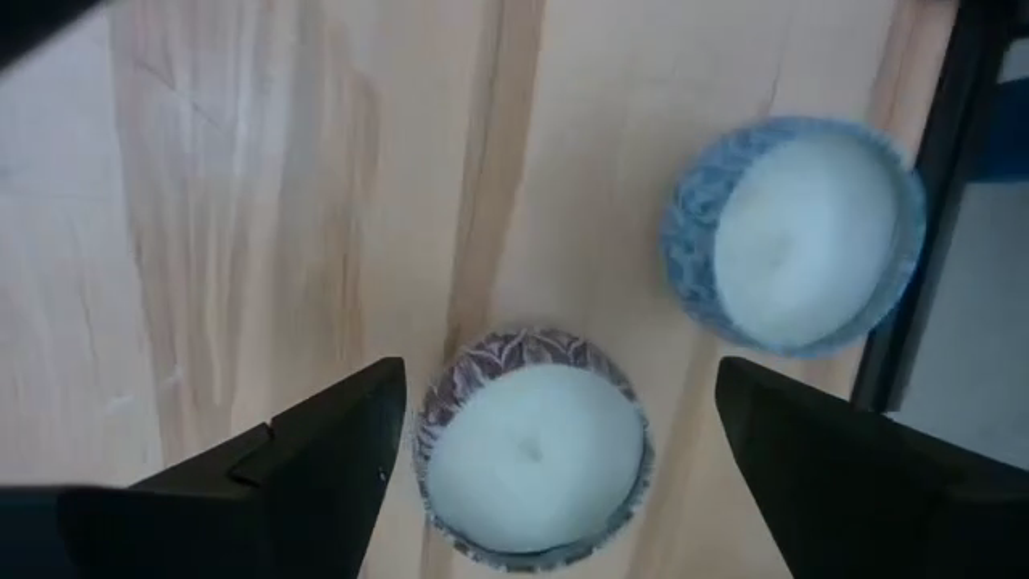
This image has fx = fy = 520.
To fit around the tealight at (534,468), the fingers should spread 6.6 cm.
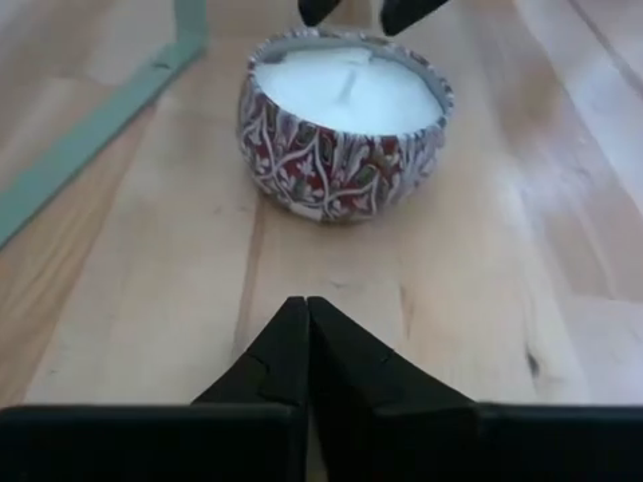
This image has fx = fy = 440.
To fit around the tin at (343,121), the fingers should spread 6.4 cm.
